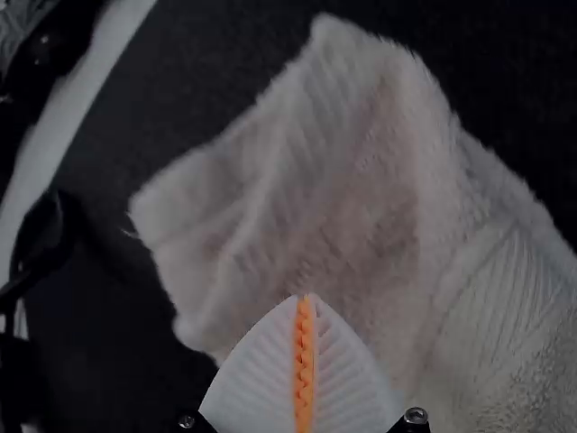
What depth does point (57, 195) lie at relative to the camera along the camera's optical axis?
0.362 m

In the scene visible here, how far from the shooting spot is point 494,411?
118 mm

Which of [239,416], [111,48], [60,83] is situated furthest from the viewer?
[60,83]

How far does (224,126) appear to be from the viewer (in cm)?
24.2

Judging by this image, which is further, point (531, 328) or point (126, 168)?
point (126, 168)

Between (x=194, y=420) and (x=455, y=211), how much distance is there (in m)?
0.094

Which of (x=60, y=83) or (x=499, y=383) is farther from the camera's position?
(x=60, y=83)

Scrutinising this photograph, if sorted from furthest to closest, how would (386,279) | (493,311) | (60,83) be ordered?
(60,83), (386,279), (493,311)

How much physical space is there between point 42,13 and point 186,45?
1.215 feet

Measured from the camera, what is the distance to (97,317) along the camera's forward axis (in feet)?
0.984

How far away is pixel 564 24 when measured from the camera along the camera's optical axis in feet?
0.410

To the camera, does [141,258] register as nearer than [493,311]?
No

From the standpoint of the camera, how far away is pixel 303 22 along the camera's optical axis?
21.6cm

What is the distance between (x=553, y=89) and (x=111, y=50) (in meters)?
0.450

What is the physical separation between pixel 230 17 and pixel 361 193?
0.159m

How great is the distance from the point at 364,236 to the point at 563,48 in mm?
95

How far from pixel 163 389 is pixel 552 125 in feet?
0.693

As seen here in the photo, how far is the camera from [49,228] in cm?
39.7

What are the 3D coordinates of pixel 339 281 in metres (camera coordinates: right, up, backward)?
(0.015, -0.019, -0.169)

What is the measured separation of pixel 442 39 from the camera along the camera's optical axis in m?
0.160

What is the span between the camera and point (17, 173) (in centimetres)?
64.1

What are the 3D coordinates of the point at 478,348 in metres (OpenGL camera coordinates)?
(0.051, -0.034, -0.127)

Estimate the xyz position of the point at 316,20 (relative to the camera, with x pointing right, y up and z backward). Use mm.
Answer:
(10, 94, -210)
